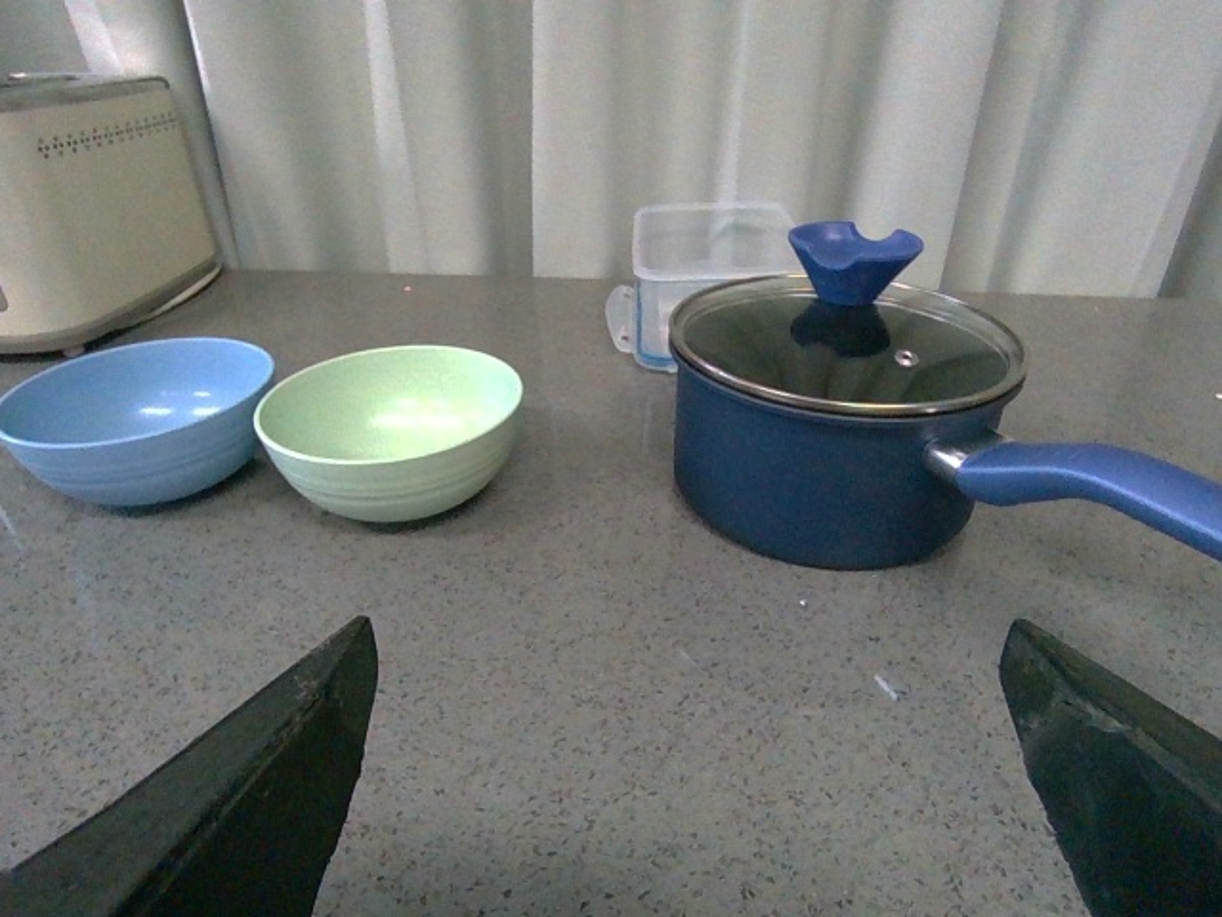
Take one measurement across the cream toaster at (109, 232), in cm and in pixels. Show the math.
Actual span ~ 20.0 cm
Edge pixels: (109, 79), (109, 331)
Apparent span = 331 - 79 = 252 px
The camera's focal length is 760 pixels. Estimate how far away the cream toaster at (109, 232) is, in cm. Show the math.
Distance = focal length * actual span / apparent span = 760 * 20.0 / 252 = 60.3 cm
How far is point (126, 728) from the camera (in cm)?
28.2
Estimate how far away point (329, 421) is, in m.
0.428
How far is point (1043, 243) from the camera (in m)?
0.710
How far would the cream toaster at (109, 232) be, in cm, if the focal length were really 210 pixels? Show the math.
Distance = focal length * actual span / apparent span = 210 * 20.0 / 252 = 16.7 cm
